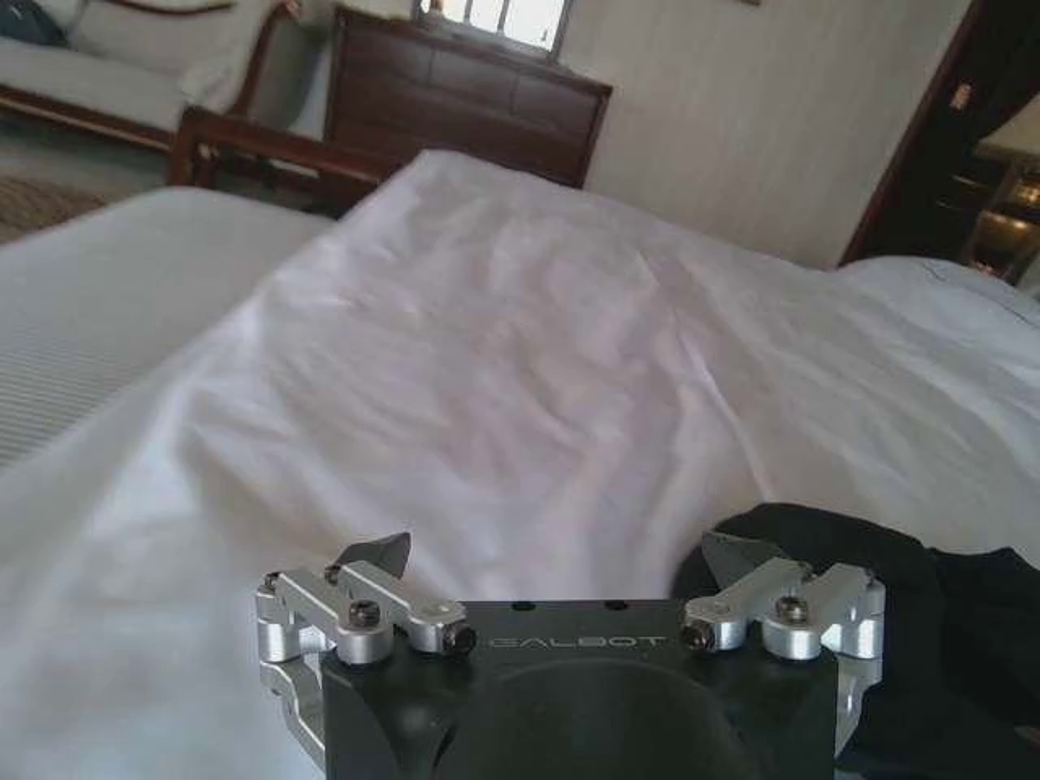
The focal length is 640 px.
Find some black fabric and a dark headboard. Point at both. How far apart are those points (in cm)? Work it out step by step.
Black fabric: at (918, 707), depth ≈ 25.0 cm
Dark headboard: at (413, 88), depth ≈ 259.4 cm
Difference in the image plane ≈ 150.6 cm
Depth difference = 259.4 - 25.0 = 234.4 cm
Distance = √(difference in the image plane² + depth difference²) = √(150.6² + 234.4²) = 278.6 cm
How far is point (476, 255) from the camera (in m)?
0.780
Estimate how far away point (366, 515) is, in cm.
31.5
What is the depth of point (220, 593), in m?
0.240
